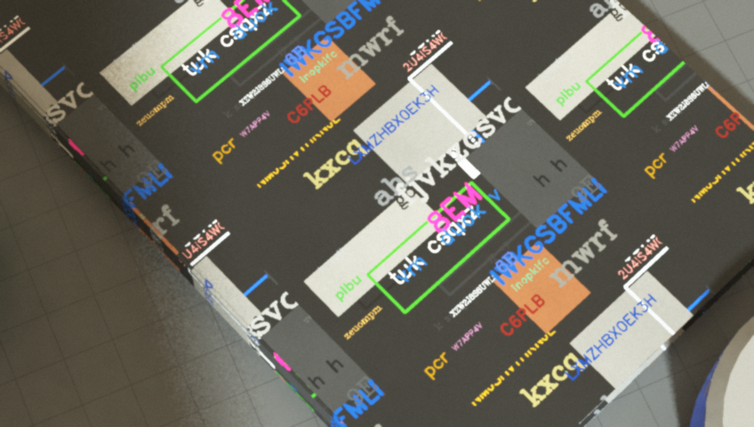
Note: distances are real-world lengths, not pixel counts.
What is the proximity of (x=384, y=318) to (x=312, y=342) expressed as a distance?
2.1 cm

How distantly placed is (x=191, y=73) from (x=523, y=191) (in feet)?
0.339

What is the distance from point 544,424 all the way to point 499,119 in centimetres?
9.2

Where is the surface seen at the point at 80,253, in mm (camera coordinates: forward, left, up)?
(570, 87, -12)

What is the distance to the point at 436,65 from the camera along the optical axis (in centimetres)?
57.7

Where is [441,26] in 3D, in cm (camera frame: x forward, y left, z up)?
(58.1, -1.9, 5.6)

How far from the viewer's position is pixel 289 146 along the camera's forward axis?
1.858ft

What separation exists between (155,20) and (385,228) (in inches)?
3.72

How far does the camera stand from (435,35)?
0.580 meters

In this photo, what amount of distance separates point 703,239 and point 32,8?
0.209 m

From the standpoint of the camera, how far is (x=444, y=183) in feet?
1.848

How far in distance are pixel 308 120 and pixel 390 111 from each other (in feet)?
0.080

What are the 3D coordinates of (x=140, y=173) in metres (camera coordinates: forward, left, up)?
(0.562, 0.068, 0.012)

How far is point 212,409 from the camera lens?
554mm

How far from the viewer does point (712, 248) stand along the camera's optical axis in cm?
55.8

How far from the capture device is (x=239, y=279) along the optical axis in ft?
1.809

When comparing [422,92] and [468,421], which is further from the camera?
[422,92]

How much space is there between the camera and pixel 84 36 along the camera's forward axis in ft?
1.895

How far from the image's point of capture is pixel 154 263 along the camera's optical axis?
1.868ft

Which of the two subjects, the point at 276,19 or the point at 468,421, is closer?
the point at 468,421
